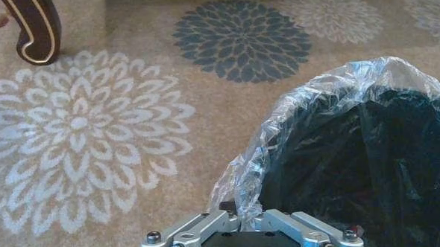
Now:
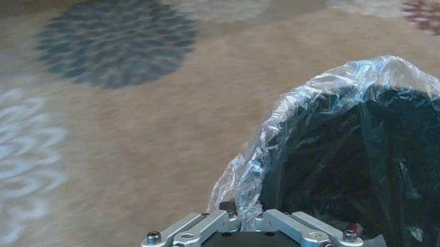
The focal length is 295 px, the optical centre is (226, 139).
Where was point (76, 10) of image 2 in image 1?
[207, 8]
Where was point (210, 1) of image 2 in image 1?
[325, 20]
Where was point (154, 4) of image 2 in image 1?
[274, 13]
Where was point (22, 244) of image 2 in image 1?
[158, 193]
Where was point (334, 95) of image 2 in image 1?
moved
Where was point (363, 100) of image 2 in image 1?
moved
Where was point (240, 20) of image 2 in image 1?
[352, 42]
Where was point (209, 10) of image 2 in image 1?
[324, 28]
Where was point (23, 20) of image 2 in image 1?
[164, 9]
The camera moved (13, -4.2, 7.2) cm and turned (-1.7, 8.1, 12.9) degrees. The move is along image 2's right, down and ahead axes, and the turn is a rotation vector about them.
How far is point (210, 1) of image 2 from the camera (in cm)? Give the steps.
Same point in image 1: (325, 20)
Lens distortion: small
With the camera's turn undone = (325, 20) rotated by (1.7, -8.1, -12.9) degrees = (253, -1)
Disparity in x = 253 - 210 = 43 px
Pixels from centre = 253 - 226 = 27 px
Depth = (focal length × move right - pixels from centre × move ahead) / disparity = (295 × 13 - 27 × 7.2) / 43 = (3835 - 194.4) / 43 = 3640.6 / 43 = 84.7 cm
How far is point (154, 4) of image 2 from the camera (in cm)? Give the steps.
Same point in image 1: (274, 13)
Lens distortion: small
With the camera's turn undone = (274, 13) rotated by (1.7, -8.1, -12.9) degrees = (202, 0)
Disparity in x = 202 - 154 = 48 px
Pixels from centre = 202 - 226 = -24 px
Depth = (focal length × move right - pixels from centre × move ahead) / disparity = (295 × 13 - (-24) × 7.2) / 48 = (3835 - (-172.8)) / 48 = 4007.8 / 48 = 83.5 cm
